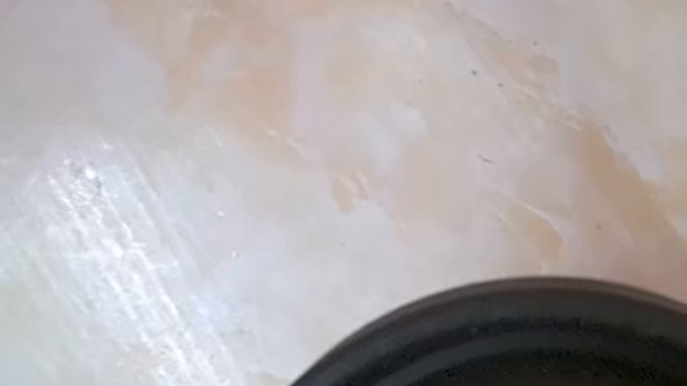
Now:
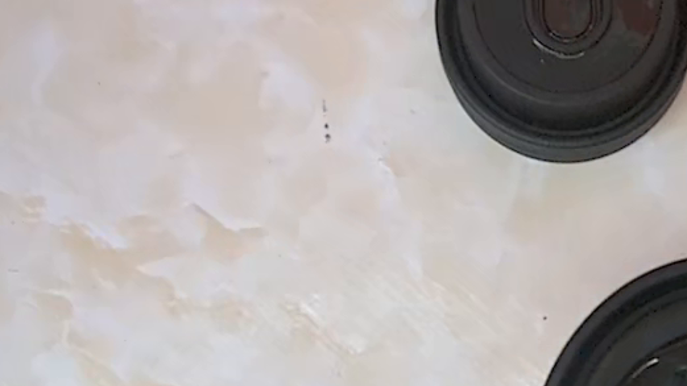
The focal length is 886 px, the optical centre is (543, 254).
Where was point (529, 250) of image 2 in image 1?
out of view
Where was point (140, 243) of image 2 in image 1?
[682, 185]
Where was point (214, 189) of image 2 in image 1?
out of view
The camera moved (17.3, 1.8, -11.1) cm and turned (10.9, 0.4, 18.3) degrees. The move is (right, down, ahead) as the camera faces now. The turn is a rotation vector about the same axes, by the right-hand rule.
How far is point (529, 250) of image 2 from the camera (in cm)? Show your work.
In image 1: out of view, so can't triangulate
Estimated depth ≈ 31.0 cm
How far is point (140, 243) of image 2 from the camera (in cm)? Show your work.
In image 1: (682, 185)
Lens distortion: small
With the camera's turn undone = (682, 185) rotated by (-10.9, -0.4, -18.3) degrees = (674, 312)
Shift in x = 674 - 140 = 534 px
Pixels from centre = 674 - 543 = 131 px
Depth = (focal length × move right - pixels from centre × move ahead) / shift = (886 × 17.3 - 131 × (-11.1)) / 534 = (15327.8 - (-1454.1)) / 534 = 16781.9 / 534 = 31.4 cm
